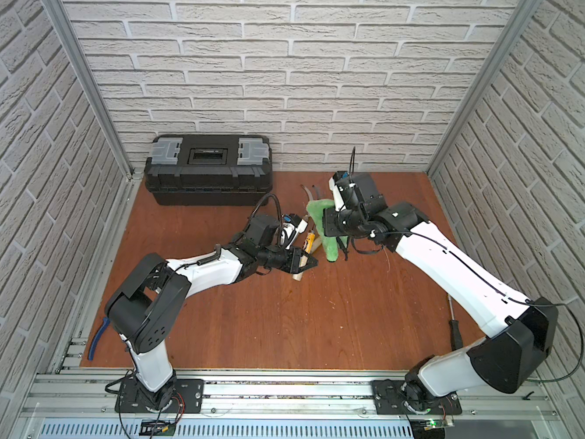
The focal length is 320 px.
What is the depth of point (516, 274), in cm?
84.8
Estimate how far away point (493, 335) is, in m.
0.441
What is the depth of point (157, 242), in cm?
103.0
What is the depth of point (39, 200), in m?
0.774
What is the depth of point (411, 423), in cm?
72.2
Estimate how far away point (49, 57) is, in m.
0.807
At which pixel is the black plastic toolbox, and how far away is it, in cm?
(180, 170), 99.6 cm
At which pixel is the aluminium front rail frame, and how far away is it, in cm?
(237, 405), 74.5 cm
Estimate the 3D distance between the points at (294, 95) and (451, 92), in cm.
50.9
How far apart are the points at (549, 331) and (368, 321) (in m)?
0.483
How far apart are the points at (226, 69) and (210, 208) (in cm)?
45.9
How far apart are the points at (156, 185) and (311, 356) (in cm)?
68.2
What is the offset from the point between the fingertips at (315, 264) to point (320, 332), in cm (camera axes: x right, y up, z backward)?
1.5, -18.6, -1.5
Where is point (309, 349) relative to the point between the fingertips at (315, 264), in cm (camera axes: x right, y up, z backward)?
-1.7, -22.1, 1.1
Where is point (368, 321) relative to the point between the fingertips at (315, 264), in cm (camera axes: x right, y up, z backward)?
15.1, -16.5, -3.4
